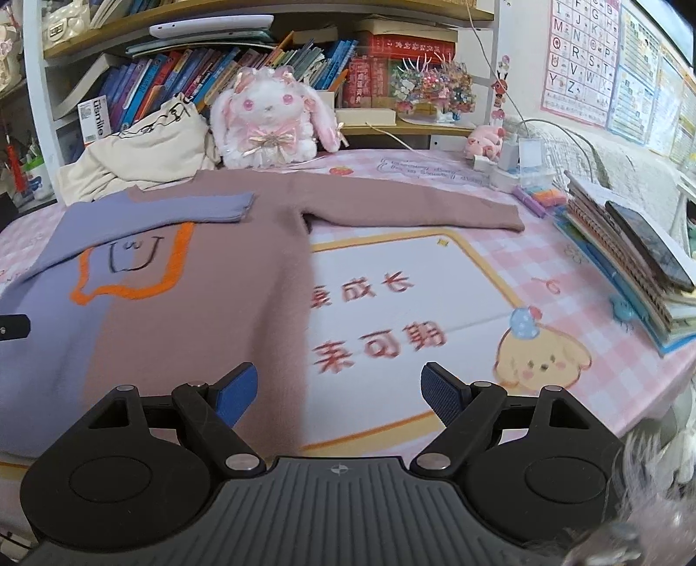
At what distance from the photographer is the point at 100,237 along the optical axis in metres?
0.303

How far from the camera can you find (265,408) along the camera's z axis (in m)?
0.186

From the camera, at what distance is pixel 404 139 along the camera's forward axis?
0.610 m

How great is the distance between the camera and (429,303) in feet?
0.863

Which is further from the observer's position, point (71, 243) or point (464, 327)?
point (71, 243)

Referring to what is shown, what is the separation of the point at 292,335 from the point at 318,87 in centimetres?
56.2

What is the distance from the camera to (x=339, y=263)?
0.995 ft

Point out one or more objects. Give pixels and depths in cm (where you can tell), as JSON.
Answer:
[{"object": "plush rabbit", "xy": [270, 126], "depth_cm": 46.0}, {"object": "brown sleeve", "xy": [413, 209], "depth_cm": 38.0}, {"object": "stacked books", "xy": [631, 261]}]

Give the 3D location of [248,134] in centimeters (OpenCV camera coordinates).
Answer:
(-13.9, -24.7, 46.2)

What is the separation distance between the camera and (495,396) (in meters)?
0.081

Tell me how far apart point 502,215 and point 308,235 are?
0.840 feet

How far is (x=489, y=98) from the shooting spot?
55.6 centimetres

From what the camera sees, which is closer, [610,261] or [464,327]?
[464,327]

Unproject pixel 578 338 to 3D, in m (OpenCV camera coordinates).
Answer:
(0.216, 0.043, 0.229)

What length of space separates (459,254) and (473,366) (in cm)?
14.2

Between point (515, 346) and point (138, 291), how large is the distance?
32.7 centimetres

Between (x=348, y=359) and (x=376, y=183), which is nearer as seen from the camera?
(x=348, y=359)

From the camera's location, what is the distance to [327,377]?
21.0 cm
